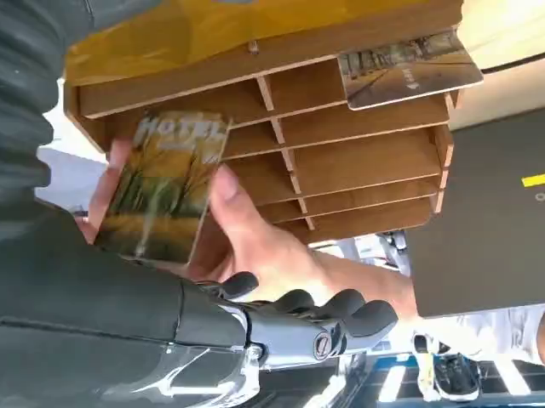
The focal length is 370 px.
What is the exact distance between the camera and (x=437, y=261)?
395 mm

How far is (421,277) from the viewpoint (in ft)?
1.304

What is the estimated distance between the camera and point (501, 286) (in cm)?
35.9

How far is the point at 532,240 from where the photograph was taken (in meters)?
0.361

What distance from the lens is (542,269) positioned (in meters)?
0.349

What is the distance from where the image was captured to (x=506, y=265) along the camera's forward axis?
36.4 cm

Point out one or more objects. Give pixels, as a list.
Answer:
- card (164, 182)

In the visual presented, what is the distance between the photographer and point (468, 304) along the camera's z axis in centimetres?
36.7

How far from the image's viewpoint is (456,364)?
2024mm
